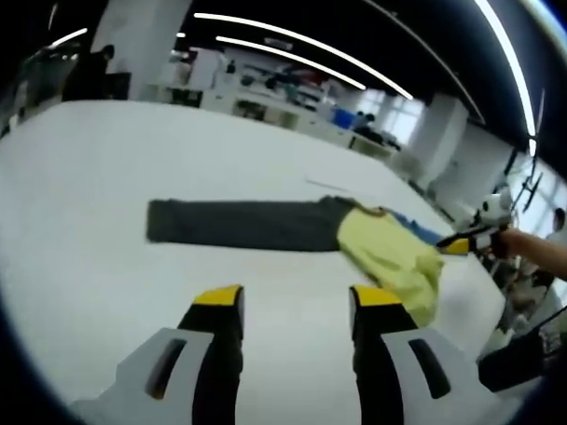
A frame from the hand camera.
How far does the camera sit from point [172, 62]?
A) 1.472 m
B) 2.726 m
A) 1.472 m
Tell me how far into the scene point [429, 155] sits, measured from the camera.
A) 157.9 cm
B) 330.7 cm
B) 330.7 cm
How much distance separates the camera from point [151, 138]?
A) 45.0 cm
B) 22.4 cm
A) 45.0 cm
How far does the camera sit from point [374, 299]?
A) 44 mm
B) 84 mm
B) 84 mm
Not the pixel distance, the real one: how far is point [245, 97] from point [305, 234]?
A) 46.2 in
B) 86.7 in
B) 86.7 in
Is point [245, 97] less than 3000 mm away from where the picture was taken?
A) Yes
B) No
A) Yes
